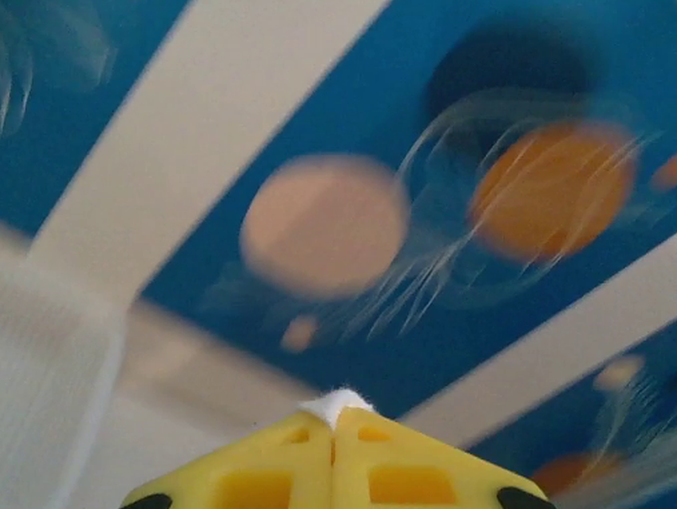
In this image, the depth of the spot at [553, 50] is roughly 460 millimeters.
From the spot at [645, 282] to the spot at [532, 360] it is 170 millimeters.
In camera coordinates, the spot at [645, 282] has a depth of 629 millimeters.
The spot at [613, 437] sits 823 millimeters from the camera.
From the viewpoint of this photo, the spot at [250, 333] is 656 millimeters away.
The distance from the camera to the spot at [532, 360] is 706 millimeters.
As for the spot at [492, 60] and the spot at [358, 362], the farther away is the spot at [358, 362].
